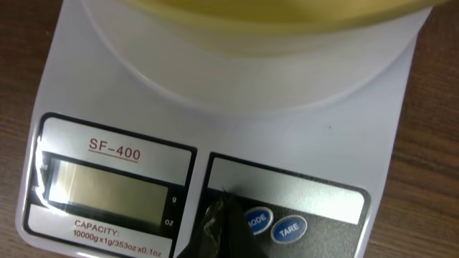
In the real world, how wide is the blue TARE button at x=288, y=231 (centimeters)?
1.1cm

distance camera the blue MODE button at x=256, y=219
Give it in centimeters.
9.8cm

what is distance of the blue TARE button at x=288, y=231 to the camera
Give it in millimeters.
98mm

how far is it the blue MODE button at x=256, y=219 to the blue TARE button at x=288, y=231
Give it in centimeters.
1.4cm

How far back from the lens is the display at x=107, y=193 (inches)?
3.9in

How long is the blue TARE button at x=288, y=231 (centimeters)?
1.6cm

